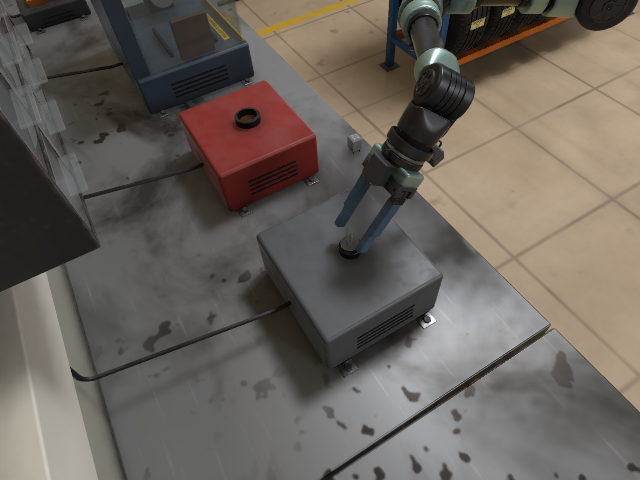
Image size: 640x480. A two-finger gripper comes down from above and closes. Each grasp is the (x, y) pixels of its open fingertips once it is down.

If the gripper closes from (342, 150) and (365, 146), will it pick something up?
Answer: Yes

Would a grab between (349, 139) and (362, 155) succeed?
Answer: Yes

